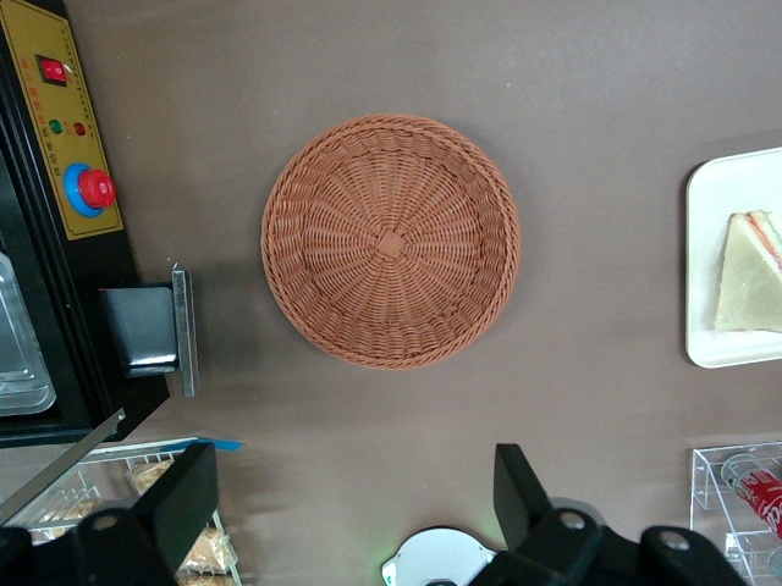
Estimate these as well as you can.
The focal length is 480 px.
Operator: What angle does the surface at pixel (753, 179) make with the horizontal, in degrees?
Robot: 1°
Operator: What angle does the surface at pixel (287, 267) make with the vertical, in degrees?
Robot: 33°
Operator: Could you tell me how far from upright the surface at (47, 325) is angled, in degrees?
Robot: 88°
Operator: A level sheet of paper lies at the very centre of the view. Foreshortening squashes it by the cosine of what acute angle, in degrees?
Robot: 18°
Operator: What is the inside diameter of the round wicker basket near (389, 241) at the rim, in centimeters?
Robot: 27.3 cm
